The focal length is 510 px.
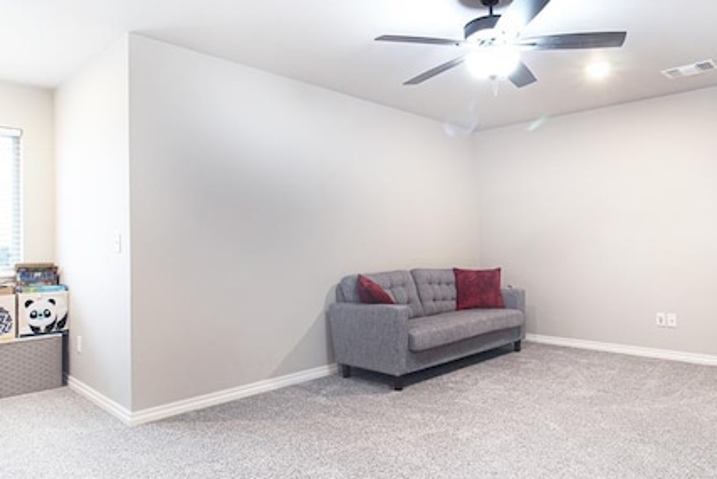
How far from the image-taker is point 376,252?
495cm

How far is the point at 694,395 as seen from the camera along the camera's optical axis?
3.45 m

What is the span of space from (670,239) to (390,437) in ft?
11.2

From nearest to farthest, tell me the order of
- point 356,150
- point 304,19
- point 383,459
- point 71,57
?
point 383,459 < point 304,19 < point 71,57 < point 356,150

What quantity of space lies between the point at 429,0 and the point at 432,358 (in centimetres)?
260

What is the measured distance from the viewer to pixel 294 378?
4.13 meters

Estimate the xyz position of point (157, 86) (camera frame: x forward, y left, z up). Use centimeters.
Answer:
(351, 132, 101)

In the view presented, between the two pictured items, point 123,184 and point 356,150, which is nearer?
point 123,184

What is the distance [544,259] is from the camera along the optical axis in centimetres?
550

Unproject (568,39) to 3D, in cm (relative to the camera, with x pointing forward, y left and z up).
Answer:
(256, -107, 102)

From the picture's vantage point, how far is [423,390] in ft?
12.6

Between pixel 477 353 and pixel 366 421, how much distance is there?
1999 mm

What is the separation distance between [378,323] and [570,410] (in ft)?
4.92

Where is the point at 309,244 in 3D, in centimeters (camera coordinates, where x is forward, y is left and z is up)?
(435, 40, -5)

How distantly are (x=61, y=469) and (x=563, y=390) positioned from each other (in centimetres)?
319

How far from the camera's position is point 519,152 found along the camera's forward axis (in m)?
5.74

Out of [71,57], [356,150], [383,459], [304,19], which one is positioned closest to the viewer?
[383,459]

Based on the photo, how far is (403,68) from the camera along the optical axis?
399 centimetres

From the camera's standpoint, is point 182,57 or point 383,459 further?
point 182,57

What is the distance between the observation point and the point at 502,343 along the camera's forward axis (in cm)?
485

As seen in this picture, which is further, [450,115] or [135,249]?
[450,115]

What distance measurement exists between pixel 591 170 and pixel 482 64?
2.84 m

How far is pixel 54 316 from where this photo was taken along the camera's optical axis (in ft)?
13.8
